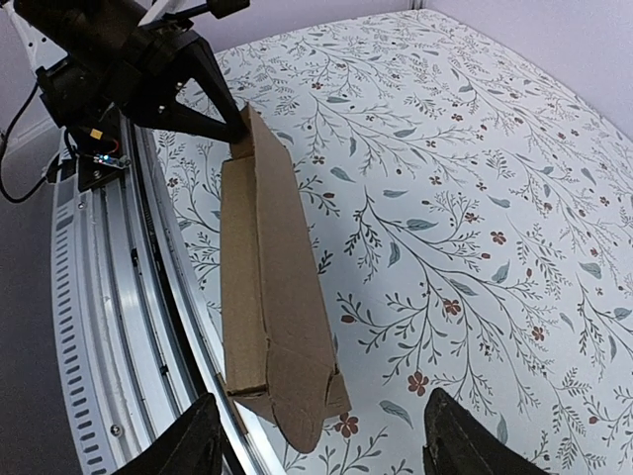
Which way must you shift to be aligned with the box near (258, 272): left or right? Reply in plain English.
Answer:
Left!
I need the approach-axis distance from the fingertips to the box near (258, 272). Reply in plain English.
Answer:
8.2 cm in the pointing direction.
